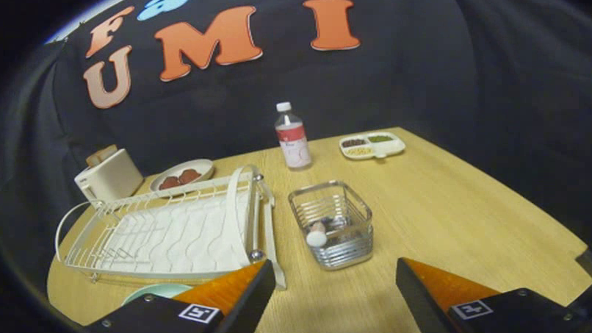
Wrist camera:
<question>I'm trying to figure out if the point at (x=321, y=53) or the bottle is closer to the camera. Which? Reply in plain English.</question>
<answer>Comparing the point at (x=321, y=53) and the bottle, the smaller distance from the camera belongs to the bottle.</answer>
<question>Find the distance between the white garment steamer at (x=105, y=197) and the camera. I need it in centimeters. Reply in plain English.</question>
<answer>I can't see the white garment steamer here.</answer>
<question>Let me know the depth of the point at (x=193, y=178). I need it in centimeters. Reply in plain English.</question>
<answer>The distance from the camera to the point at (x=193, y=178) is 61.1 cm.</answer>
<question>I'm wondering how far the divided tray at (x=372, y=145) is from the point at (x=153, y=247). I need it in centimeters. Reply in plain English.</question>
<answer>Measured point to point, the point at (x=153, y=247) and the divided tray at (x=372, y=145) are 55.2 cm apart.</answer>
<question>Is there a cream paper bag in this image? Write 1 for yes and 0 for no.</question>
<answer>0</answer>
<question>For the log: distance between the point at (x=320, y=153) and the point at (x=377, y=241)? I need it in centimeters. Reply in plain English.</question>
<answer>The distance separating the point at (x=320, y=153) and the point at (x=377, y=241) is roughly 37.6 cm.</answer>
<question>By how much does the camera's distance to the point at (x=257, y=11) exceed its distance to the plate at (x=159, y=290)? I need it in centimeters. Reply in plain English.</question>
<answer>From the camera, the point at (x=257, y=11) is more distant than the plate at (x=159, y=290) by 32.2 cm.</answer>
